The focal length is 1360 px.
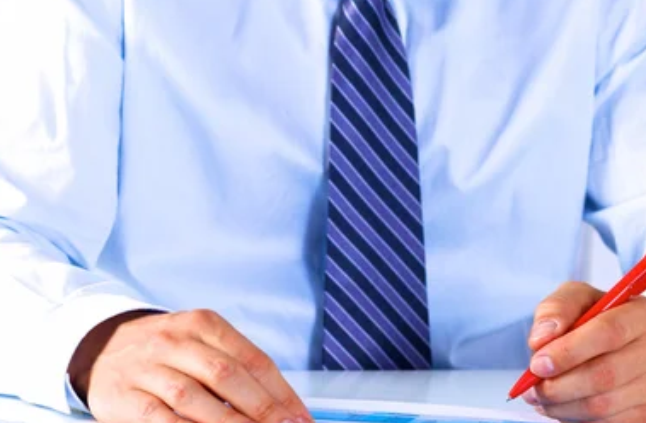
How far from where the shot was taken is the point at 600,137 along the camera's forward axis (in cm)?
146

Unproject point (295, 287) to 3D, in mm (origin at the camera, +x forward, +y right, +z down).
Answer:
(1310, -26, 73)

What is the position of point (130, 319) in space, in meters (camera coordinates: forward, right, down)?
(0.94, -0.13, 0.08)

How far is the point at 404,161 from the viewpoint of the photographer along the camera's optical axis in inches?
49.3

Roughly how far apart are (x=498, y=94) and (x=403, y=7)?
0.44ft

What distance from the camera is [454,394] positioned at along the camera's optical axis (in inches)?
40.9

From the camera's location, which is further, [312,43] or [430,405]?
[312,43]

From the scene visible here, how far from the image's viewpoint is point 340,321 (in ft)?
4.02

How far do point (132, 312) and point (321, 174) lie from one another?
1.34 feet

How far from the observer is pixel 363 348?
4.04ft

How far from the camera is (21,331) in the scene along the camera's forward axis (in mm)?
978

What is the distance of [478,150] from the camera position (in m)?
1.38

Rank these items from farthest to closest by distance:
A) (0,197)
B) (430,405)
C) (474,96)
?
(474,96)
(0,197)
(430,405)

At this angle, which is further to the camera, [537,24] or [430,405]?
[537,24]

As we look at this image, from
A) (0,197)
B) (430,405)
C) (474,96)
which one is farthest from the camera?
(474,96)

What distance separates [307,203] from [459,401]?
367mm

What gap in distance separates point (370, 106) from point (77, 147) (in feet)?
0.90

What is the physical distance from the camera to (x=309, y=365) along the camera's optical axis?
1315 millimetres

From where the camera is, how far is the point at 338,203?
1234mm

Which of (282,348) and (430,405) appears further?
(282,348)

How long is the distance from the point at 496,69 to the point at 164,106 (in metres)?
0.35

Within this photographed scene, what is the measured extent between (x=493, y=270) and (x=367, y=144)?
0.21m

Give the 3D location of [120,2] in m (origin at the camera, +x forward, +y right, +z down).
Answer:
(1.30, -0.19, -0.20)
